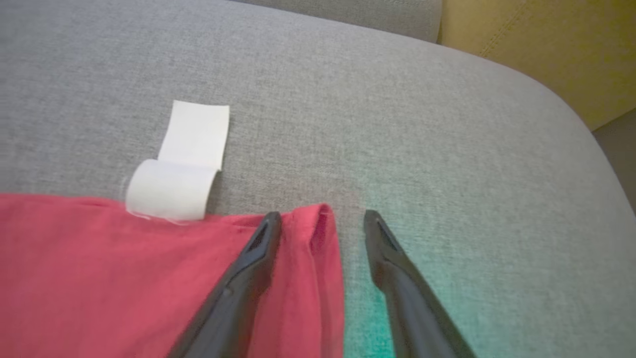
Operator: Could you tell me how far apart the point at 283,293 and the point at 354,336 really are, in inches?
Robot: ~1.2 in
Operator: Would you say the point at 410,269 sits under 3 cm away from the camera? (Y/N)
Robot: N
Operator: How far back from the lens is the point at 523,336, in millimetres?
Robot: ~104 mm
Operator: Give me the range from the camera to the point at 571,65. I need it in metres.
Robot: ~0.271 m
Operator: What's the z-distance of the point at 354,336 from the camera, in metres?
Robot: ~0.090 m
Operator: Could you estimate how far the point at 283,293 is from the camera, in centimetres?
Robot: ~8.9 cm
